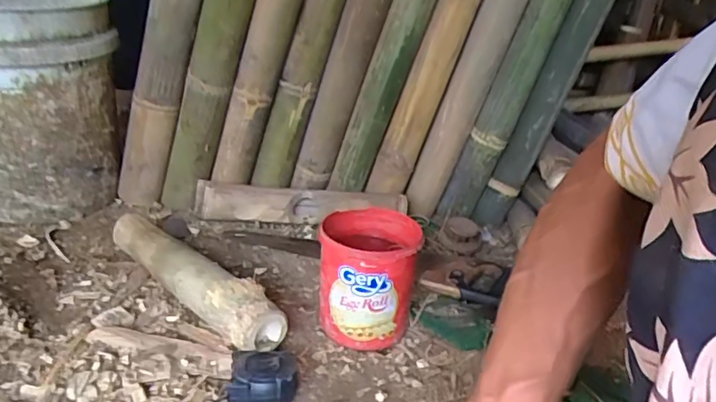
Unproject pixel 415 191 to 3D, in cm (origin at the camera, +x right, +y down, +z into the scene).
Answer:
(12.0, -2.0, 111.6)

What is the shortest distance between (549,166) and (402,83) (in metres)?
0.34

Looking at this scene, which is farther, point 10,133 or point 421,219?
point 421,219

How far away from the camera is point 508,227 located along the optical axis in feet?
3.75

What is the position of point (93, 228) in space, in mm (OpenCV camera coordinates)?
(-456, 48, 932)

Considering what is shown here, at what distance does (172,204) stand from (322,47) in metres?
0.41

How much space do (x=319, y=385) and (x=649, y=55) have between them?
1709mm

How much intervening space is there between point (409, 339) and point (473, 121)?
48.3 cm

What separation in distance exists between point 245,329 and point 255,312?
0.079 ft

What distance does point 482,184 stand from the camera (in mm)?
1105

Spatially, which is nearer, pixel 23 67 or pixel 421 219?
pixel 23 67

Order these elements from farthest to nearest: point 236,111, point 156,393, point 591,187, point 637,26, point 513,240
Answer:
point 637,26 → point 513,240 → point 236,111 → point 156,393 → point 591,187

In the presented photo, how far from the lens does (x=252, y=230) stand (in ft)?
3.30

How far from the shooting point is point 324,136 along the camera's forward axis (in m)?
1.06

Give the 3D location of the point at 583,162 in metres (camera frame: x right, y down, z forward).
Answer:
(0.169, -0.029, 0.404)

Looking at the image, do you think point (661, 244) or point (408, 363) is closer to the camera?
point (661, 244)

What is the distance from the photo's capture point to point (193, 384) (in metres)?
0.65

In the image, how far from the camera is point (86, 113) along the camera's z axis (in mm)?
901

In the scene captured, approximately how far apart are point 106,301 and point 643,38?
1785 millimetres

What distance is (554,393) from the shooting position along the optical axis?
1.157ft

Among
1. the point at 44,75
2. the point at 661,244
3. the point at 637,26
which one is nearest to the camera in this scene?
the point at 661,244

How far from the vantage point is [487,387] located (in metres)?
0.37

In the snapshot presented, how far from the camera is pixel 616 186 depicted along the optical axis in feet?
1.20
